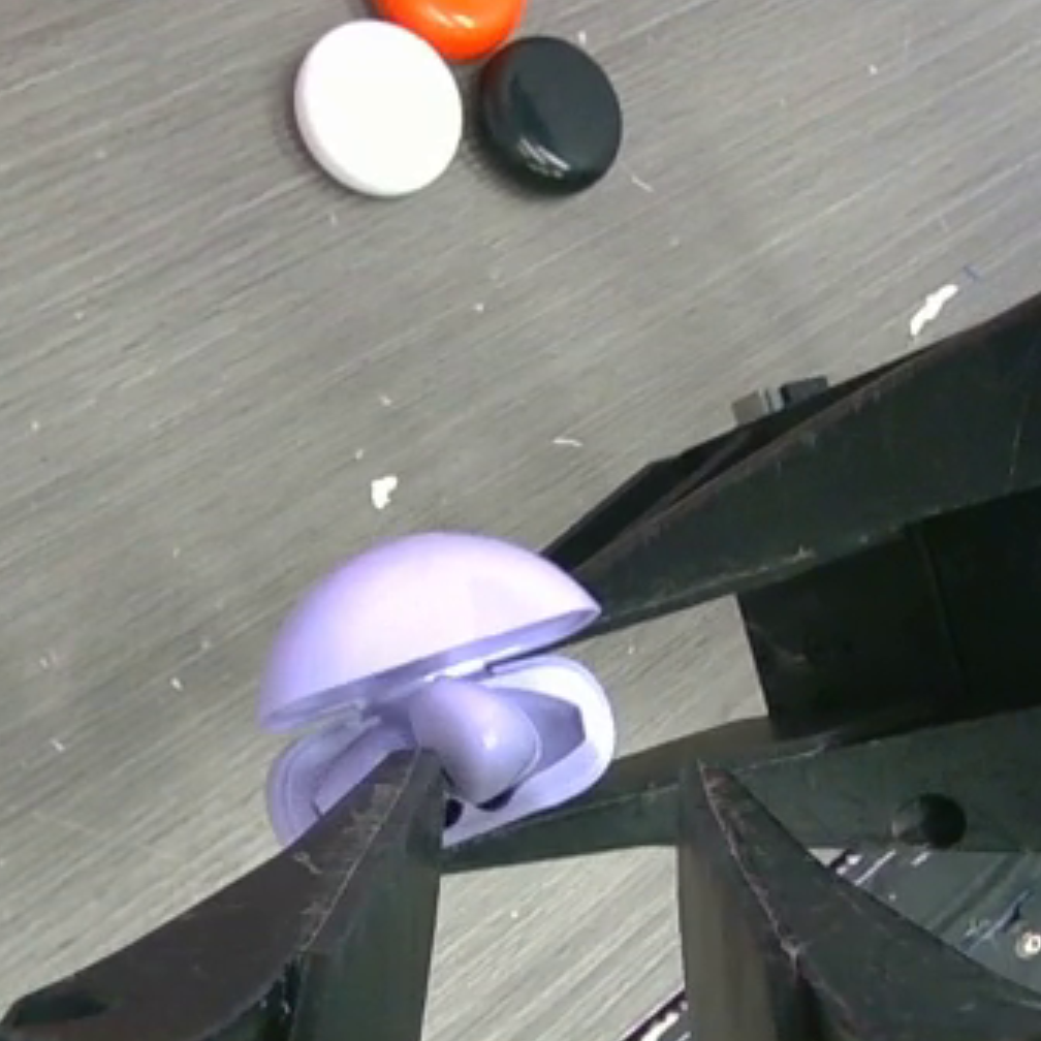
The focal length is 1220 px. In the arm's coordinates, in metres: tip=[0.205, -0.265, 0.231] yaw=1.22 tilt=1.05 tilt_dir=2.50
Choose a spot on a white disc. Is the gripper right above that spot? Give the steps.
White disc: at (373, 85)
Where the gripper would land: (503, 776)
Gap right in the image ≈ 0.033 m (measured parallel to the ground, though from here the point appears left of the landing spot)
Gap up in the image ≈ 0.196 m
Image right, in the arm's axes = (cos(yaw), sin(yaw)) = (cos(1.22), sin(1.22)) = (0.344, 0.939)
Image up, in the arm's axes = (-sin(yaw), cos(yaw)) = (-0.939, 0.344)
Move = gap right · image right + gap up · image up = 0.033 · (0.344, 0.939) + 0.196 · (-0.939, 0.344) = (-0.173, 0.098) m
Goal = tip + move = (0.205, -0.265) + (-0.173, 0.098) = (0.032, -0.167) m
Length of the move = √((-0.173)² + 0.098²) = 0.199 m
Lined up (within 0.02 m)? 0.199 ≥ 0.02, so no
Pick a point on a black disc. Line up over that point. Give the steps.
Black disc: at (546, 109)
Where the gripper would land: (503, 776)
Gap right in the image ≈ 0.088 m
Gap up in the image ≈ 0.202 m
Image right, in the arm's axes = (cos(yaw), sin(yaw)) = (cos(1.22), sin(1.22)) = (0.344, 0.939)
Image up, in the arm's axes = (-sin(yaw), cos(yaw)) = (-0.939, 0.344)
Move = gap right · image right + gap up · image up = 0.088 · (0.344, 0.939) + 0.202 · (-0.939, 0.344) = (-0.159, 0.152) m
Goal = tip + move = (0.205, -0.265) + (-0.159, 0.152) = (0.046, -0.113) m
Length of the move = √((-0.159)² + 0.152²) = 0.220 m
Lined up already (within 0.02 m)? 0.220 ≥ 0.02, so no
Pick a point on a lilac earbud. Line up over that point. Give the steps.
Lilac earbud: at (401, 652)
Where the gripper would land: (503, 776)
Gap right in the image ≈ -0.018 m
Gap up in the image ≈ 0.015 m
Image right, in the arm's axes = (cos(yaw), sin(yaw)) = (cos(1.22), sin(1.22)) = (0.344, 0.939)
Image up, in the arm's axes = (-sin(yaw), cos(yaw)) = (-0.939, 0.344)
Move = gap right · image right + gap up · image up = -0.018 · (0.344, 0.939) + 0.015 · (-0.939, 0.344) = (-0.020, -0.012) m
Goal = tip + move = (0.205, -0.265) + (-0.020, -0.012) = (0.185, -0.277) m
Length of the move = √((-0.020)² + (-0.012)²) = 0.023 m
Lined up already (within 0.02 m)? 0.023 ≥ 0.02, so no
